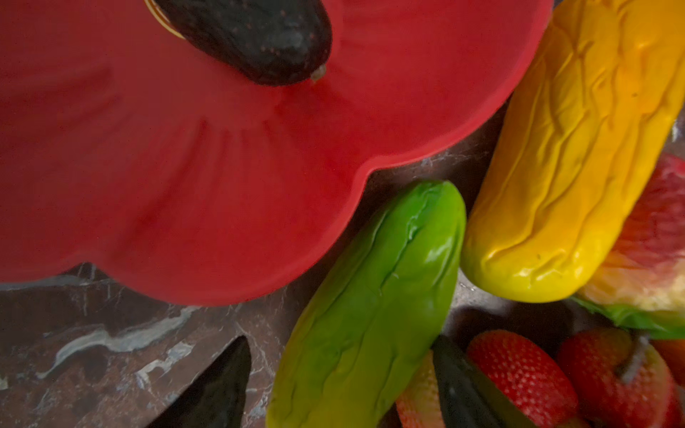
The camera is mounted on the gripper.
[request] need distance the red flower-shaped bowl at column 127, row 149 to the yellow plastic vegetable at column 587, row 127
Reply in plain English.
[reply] I get 17.4 centimetres.
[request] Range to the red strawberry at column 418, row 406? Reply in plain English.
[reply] The depth is 10.0 centimetres.
